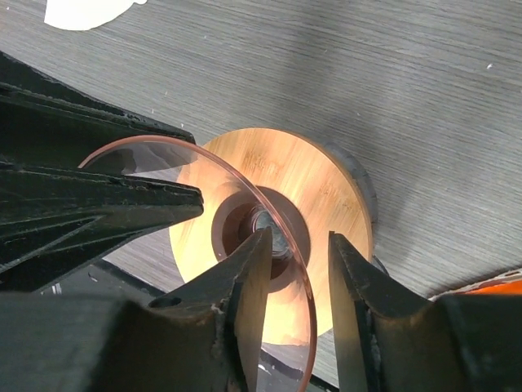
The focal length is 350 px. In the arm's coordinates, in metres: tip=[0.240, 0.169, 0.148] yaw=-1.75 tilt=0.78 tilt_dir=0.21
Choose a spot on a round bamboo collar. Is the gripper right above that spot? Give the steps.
Round bamboo collar: at (316, 180)
Going straight down, the gripper lands at: (320, 221)
Error right in the image ≈ -0.002 m
Error up in the image ≈ 0.020 m
Image right, in the arm's axes = (cos(yaw), sin(yaw)) = (cos(-1.75), sin(-1.75)) = (-0.178, -0.984)
Image up, in the arm's axes = (-sin(yaw), cos(yaw)) = (0.984, -0.178)
Move = error right · image right + error up · image up = -0.002 · (-0.178, -0.984) + 0.020 · (0.984, -0.178) = (0.020, -0.002) m
Goal = tip + move = (0.240, 0.169) + (0.020, -0.002) = (0.260, 0.167) m
Distance to move = √(0.020² + (-0.002)²) = 0.02010 m
Lined up (within 0.02 m)? 0.02010 ≥ 0.02, so no
